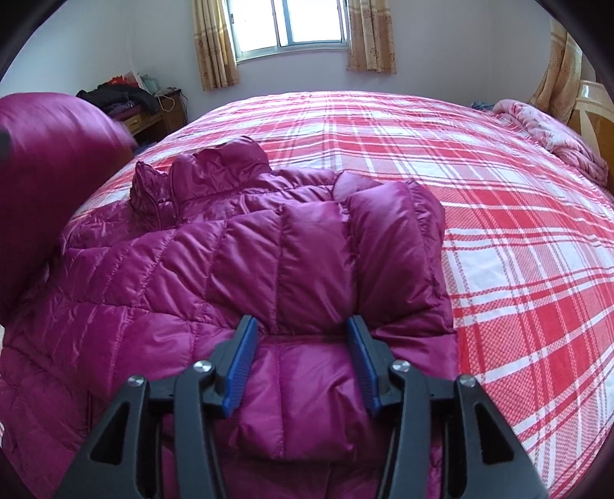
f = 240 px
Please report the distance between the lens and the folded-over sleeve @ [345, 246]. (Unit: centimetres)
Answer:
13.2 centimetres
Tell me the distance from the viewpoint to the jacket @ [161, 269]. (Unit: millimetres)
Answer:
142 millimetres
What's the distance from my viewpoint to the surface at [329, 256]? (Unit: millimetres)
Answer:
129 millimetres
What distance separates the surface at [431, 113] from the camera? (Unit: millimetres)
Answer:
524 millimetres
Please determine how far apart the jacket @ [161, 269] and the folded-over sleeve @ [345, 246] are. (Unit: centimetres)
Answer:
12.3 centimetres
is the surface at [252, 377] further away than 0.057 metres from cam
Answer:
Yes
